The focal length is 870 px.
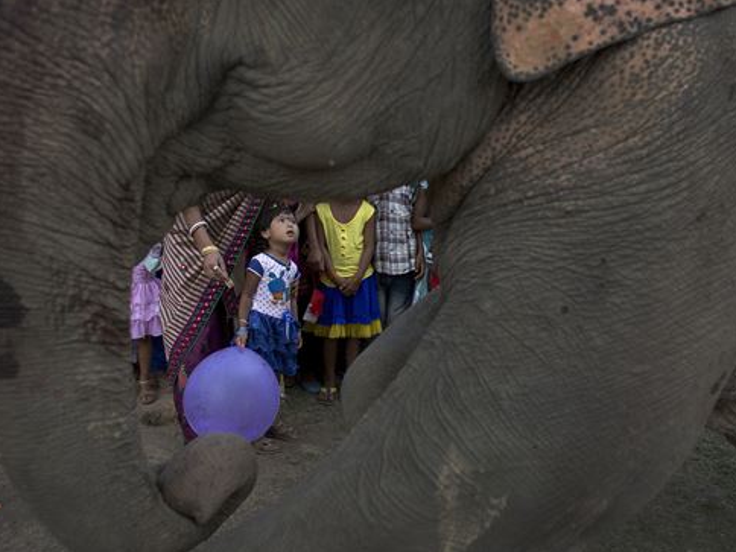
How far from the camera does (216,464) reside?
1460 mm

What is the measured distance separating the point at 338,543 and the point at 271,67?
73 cm

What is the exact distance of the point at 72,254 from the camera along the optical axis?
1173 mm

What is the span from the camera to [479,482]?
130 centimetres

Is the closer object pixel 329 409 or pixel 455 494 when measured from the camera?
pixel 455 494

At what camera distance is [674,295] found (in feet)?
4.17

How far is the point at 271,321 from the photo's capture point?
428 cm

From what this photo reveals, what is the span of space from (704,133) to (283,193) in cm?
66

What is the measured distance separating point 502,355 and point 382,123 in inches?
15.9

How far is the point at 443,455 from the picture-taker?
1.29 meters

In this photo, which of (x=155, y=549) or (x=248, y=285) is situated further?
(x=248, y=285)

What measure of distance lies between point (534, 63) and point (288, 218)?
3.09 meters

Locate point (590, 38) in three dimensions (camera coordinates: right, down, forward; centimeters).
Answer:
(31, -33, 120)

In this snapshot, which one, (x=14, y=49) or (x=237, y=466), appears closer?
(x=14, y=49)

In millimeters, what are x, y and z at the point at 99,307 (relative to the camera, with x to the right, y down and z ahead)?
(-370, 44, 1220)

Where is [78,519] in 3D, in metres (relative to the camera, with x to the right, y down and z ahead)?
(-0.41, 0.35, 1.26)

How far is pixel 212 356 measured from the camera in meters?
3.16

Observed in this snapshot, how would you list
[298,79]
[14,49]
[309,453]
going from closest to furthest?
[14,49] → [298,79] → [309,453]

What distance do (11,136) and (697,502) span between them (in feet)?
9.56

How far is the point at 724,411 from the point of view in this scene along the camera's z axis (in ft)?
6.06

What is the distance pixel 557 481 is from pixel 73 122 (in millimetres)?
855

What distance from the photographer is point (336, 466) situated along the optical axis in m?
1.39

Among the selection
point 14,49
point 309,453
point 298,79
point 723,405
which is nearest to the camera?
point 14,49
